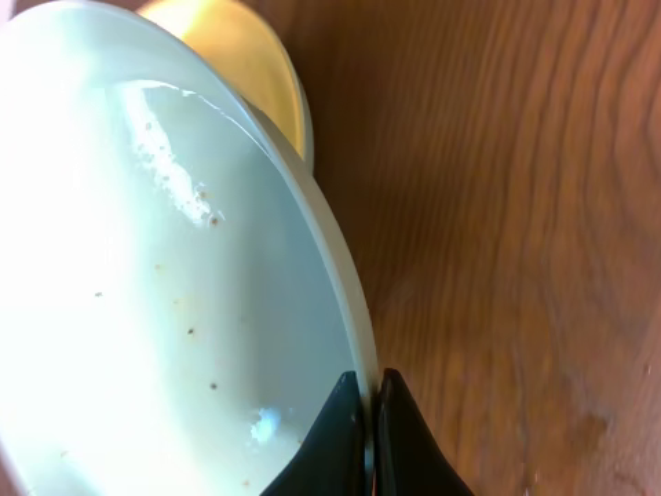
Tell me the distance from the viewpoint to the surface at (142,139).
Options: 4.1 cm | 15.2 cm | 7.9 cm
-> 15.2 cm
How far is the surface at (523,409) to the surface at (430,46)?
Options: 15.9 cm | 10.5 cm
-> 15.9 cm
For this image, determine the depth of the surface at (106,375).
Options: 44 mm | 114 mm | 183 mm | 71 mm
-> 183 mm
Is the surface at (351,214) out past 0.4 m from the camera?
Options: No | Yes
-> No
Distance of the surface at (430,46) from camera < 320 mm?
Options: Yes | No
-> Yes
